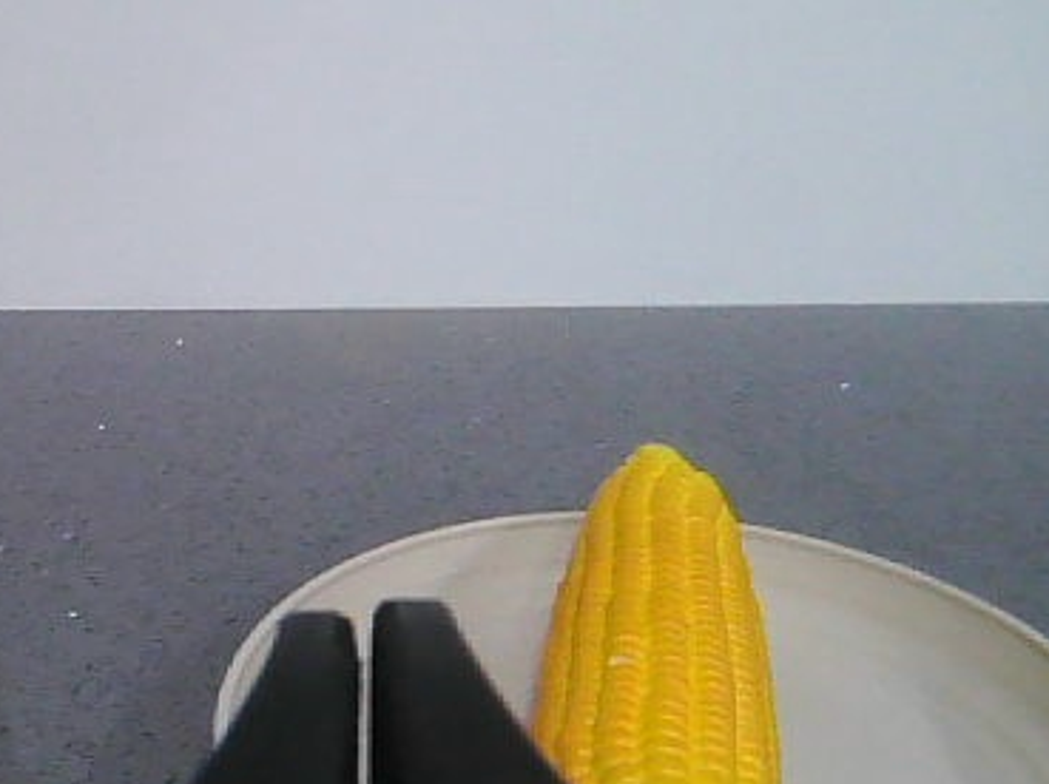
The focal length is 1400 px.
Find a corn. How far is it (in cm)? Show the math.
Location: (658, 688)
Opposite edges: (534, 714), (772, 690)
Span in the image = sqrt((772 - 534)**2 + (714 - 690)**2) = 239 px
True span ~ 4.8 cm
Distance from the camera = focal length * true span / span in the image = 1400 * 4.8 / 239 = 28.1 cm
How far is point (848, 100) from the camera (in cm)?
65.9
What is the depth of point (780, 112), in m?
0.661
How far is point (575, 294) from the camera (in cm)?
68.9
